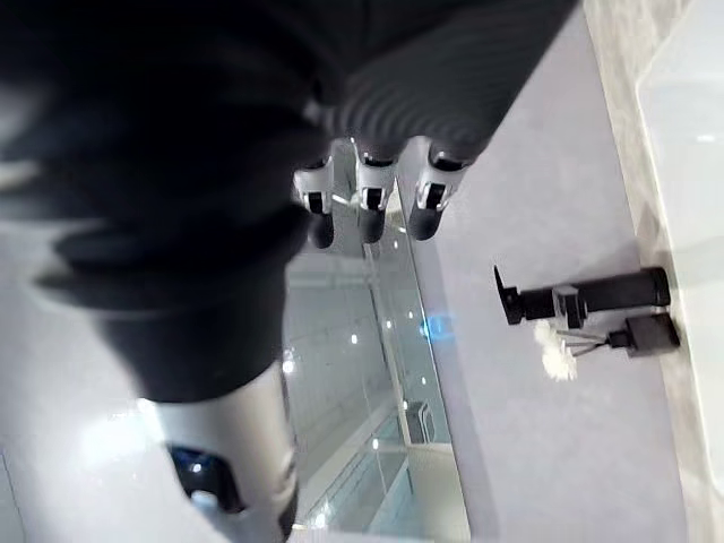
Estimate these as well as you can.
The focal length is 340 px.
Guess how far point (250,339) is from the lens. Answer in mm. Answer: 61 millimeters or so.
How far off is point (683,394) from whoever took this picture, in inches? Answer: About 17.3 inches from the camera.
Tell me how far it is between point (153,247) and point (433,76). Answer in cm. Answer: 6.8 centimeters or so.
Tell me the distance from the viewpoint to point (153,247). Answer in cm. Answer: About 4.8 centimeters from the camera.
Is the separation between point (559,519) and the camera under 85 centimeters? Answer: Yes.
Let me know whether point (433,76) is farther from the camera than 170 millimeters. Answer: No.
